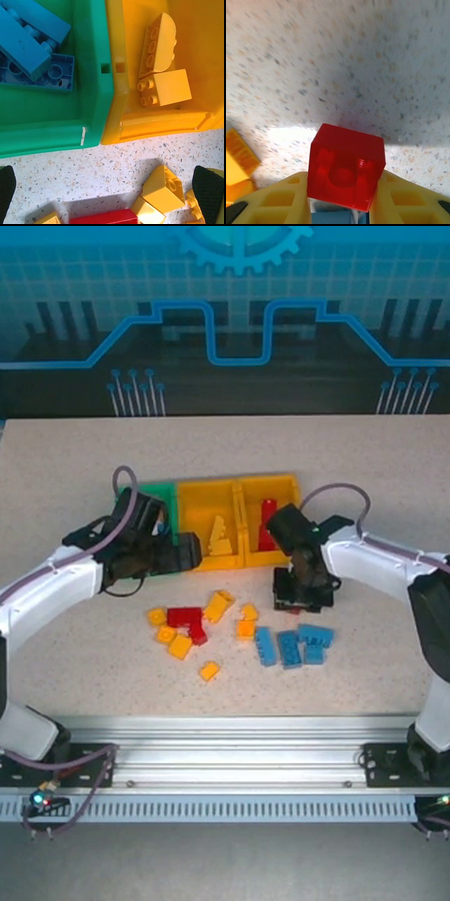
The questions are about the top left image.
[request] Looking at the image, is the yellow bin located at (159, 125) situated on the gripper's left or right?
[reply] Right.
[request] In the image from the wrist camera, what shift lines the gripper up on the red brick located at (104, 217)? No need to be exact.
[reply] Right: 0.00 meters; down: 0.10 meters.
[request] My fingers vs the yellow brick located at (164, 186): how far apart, left to right? No need to be exact.
[reply] Right: 0.06 meters.
[request] Please tell me the depth of the yellow bin located at (159, 125) as seen from the camera. No need to be exact.
[reply] 0.17 meters.
[request] How far forward is the yellow brick located at (164, 186), measured from the fingertips along where the gripper points? No need to be exact.
[reply] 0.06 meters.
[request] Up or down, in the image from the gripper's camera, to point the fingers at the yellow brick located at (164, 186)?
[reply] Down.
